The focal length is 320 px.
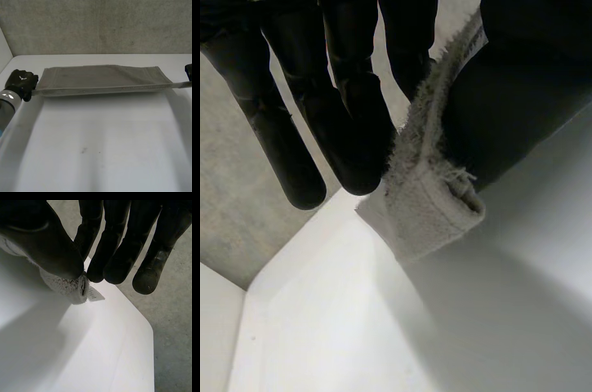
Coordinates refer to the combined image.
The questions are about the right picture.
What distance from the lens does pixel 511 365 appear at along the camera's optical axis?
171 millimetres

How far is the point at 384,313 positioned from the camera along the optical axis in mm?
274

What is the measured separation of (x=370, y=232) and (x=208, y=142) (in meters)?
0.342

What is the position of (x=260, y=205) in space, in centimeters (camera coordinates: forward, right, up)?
(59.0, -24.9, -1.7)

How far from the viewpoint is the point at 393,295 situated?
28.2 centimetres

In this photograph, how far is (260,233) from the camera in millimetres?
601

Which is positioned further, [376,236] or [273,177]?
[273,177]

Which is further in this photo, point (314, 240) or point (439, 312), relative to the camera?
point (314, 240)

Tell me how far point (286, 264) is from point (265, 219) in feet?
0.374

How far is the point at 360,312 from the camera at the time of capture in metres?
0.299

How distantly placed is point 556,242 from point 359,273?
21.0 centimetres

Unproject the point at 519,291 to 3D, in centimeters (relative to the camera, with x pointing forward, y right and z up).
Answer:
(19.9, 7.7, -6.0)

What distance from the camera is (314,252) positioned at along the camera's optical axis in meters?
0.483

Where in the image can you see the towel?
(432, 205)

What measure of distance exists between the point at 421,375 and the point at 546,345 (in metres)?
0.084

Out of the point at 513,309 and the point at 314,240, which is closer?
the point at 513,309

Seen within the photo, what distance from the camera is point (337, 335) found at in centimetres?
29.9

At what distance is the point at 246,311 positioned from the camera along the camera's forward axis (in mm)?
517
